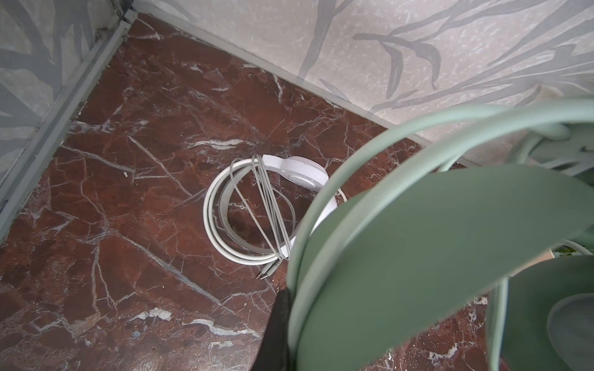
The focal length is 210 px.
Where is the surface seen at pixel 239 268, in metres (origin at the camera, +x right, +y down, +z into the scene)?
(-0.099, 0.138, 0.368)

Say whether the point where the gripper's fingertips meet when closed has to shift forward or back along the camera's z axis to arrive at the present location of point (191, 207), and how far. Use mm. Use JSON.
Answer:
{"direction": "forward", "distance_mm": 270}

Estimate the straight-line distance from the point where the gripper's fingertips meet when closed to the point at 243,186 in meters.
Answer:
0.323

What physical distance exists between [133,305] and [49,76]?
1.274 ft

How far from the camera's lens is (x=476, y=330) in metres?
0.500

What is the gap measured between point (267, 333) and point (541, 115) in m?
0.101

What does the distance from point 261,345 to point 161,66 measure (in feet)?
1.595

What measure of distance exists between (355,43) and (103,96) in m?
0.463

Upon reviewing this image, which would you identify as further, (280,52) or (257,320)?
(280,52)

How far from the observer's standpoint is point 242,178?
40.0 centimetres

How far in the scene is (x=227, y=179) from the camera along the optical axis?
37.8 centimetres

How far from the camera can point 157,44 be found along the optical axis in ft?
1.318

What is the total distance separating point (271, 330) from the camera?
72mm

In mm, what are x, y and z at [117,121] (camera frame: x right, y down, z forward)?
(-305, -101, 355)

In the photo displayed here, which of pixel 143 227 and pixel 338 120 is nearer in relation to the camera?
pixel 143 227

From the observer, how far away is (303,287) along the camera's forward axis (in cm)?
7.0

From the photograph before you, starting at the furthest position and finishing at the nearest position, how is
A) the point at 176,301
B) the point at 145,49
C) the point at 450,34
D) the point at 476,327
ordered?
the point at 476,327, the point at 145,49, the point at 450,34, the point at 176,301

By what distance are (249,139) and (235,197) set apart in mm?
113

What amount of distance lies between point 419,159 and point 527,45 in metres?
0.488

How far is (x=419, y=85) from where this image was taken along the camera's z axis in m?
0.456

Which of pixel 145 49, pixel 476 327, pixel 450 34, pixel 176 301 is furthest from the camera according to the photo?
pixel 476 327

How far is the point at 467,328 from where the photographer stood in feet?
1.613

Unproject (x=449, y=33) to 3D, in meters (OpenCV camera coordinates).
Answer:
(0.260, -0.240, 0.352)

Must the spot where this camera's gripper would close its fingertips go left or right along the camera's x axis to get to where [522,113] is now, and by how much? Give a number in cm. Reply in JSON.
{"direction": "right", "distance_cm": 6.3}

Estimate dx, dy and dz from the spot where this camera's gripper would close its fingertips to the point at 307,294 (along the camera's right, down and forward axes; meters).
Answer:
(0.005, -0.017, -0.025)

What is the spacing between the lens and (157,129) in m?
0.372
